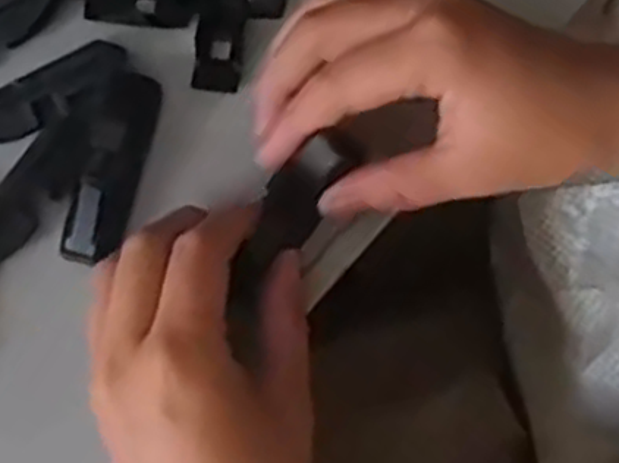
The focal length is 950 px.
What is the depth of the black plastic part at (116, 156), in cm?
35.9
